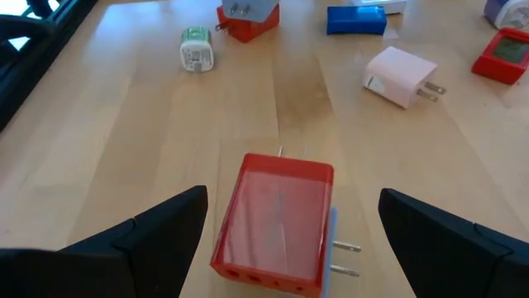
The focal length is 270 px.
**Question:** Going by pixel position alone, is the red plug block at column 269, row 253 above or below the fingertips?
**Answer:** below

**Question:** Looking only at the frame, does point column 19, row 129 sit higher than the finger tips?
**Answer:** yes

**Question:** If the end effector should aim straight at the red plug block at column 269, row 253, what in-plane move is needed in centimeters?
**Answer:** 0.9 to the left, 1.7 down

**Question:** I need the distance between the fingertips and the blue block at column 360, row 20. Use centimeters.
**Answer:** 25.2

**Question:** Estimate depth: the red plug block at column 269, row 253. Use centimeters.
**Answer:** 10.4

